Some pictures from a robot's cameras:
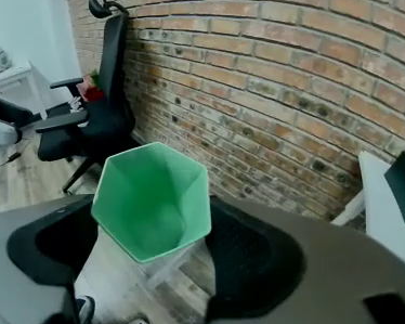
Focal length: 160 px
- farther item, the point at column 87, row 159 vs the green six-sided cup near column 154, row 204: The point at column 87, row 159
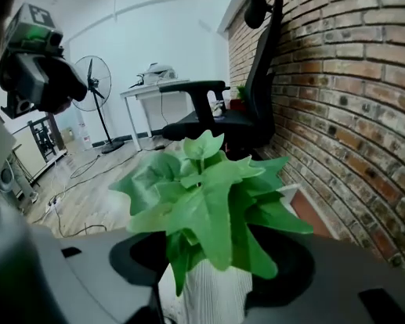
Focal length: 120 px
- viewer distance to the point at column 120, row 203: 790 millimetres
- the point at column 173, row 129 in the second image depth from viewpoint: 556 millimetres
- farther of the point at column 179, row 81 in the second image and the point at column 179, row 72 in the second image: The point at column 179, row 72 in the second image
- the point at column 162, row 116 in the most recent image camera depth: 1830 millimetres
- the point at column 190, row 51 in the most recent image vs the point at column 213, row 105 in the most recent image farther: The point at column 190, row 51 in the most recent image
